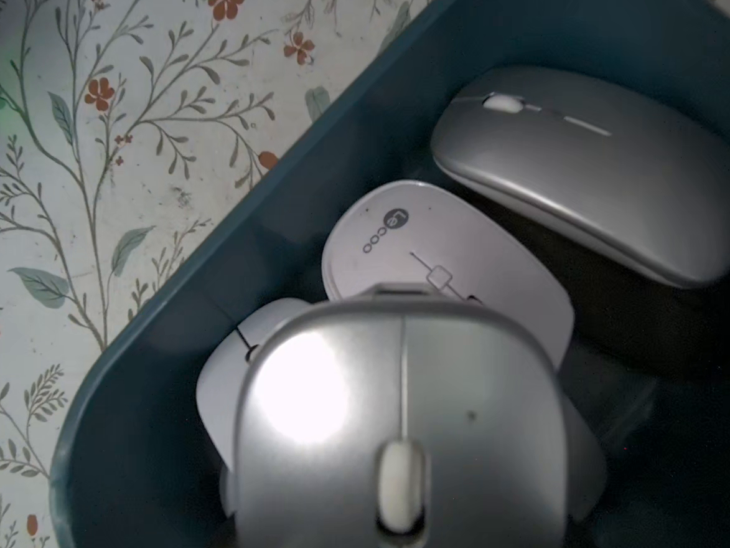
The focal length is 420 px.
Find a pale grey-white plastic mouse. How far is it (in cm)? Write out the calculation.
Pixel: (570, 148)
Endpoints: (565, 236), (637, 92)
Span in pixels = √((637 - 565)² + (236 - 92)²) = 161 px
True span ≈ 5.5 cm
Distance = focal length × true span / span in pixels = 420 × 5.5 / 161 = 14.3 cm
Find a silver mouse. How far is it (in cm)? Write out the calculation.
Pixel: (404, 467)
Endpoints: (236, 479), (566, 479)
Span in pixels = 566 - 236 = 330 px
True span ≈ 5.4 cm
Distance = focal length × true span / span in pixels = 420 × 5.4 / 330 = 6.9 cm
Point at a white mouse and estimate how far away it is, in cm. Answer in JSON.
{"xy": [218, 390], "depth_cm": 15.4}
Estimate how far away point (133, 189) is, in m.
0.204
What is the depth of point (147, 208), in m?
0.203
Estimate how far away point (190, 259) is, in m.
0.128
